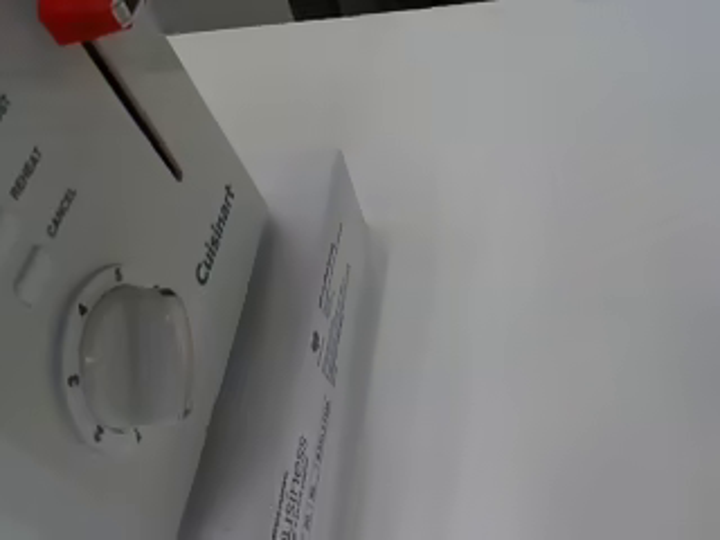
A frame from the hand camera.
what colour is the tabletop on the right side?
The tabletop is white.
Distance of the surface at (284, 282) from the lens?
About 269 mm.
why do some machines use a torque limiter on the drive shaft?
It slips or disconnects when the load gets too high, so the motor and gears aren't damaged.
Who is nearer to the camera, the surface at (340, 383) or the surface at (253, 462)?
Should be the surface at (253, 462).
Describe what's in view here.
A Cuisinart appliance with a numbered knob and buttons marked REHEAT and CANCEL fills the left side. A pale box with dark printed text lies next to it, and the rest is mostly an empty, light surface.
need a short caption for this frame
A Cuisinart appliance beside a printed box on a bare surface.
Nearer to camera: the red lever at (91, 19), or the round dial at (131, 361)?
The closer one is the red lever.
